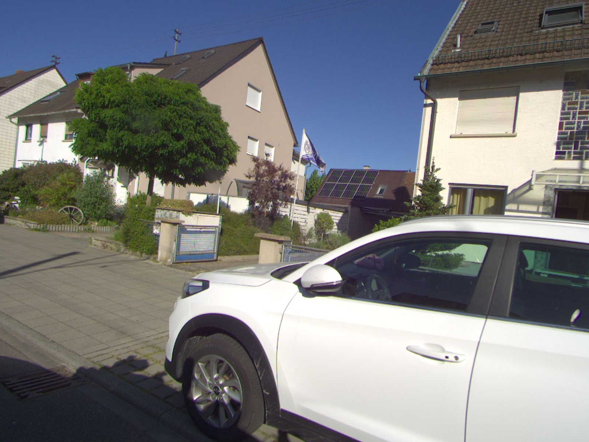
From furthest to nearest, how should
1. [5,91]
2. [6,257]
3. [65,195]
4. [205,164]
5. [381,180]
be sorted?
1. [5,91]
2. [381,180]
3. [65,195]
4. [205,164]
5. [6,257]

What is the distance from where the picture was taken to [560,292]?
162 centimetres

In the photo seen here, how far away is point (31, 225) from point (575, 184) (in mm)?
15638

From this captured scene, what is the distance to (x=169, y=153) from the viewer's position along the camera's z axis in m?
9.15

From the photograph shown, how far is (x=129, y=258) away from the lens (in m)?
8.87

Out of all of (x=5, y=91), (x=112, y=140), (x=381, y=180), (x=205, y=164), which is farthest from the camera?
(x=5, y=91)

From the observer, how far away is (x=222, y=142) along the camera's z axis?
9711 millimetres

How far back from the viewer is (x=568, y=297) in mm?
1562

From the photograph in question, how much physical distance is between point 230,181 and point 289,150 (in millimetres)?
6014

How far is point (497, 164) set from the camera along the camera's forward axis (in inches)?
399

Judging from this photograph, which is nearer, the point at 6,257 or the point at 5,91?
the point at 6,257

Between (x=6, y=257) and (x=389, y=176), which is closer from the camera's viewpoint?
(x=6, y=257)

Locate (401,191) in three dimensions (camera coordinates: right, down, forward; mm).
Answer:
(8099, -2115, 27224)

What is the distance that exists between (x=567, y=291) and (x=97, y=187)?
624 inches

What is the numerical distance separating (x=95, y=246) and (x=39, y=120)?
20579 mm

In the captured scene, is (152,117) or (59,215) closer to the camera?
(152,117)

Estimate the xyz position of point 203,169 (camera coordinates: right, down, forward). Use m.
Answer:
(-2.51, -1.37, 10.13)

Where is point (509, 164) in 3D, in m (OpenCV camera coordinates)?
(5.98, -1.50, 9.98)

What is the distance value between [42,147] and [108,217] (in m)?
14.5

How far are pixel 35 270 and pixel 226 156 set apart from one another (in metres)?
5.29

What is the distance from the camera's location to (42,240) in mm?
10368

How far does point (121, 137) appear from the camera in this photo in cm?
868

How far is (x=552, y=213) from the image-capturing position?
9424 mm
